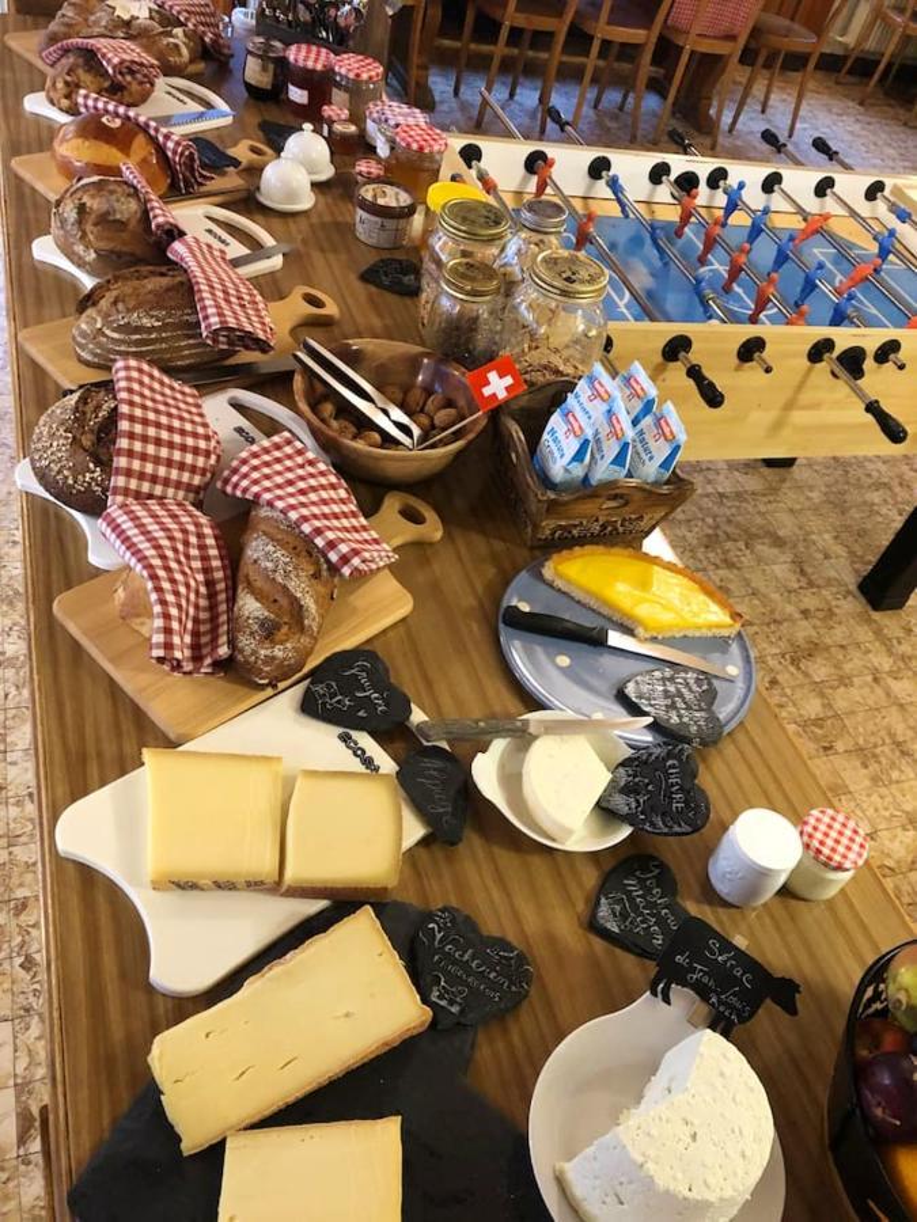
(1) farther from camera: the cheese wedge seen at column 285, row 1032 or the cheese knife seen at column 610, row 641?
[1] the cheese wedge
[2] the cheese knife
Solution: 2
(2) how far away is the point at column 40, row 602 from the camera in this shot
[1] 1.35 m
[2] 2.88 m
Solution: 1
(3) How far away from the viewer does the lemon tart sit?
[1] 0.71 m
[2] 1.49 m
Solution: 2
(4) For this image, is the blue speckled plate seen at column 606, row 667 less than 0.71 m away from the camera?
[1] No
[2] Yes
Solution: 1
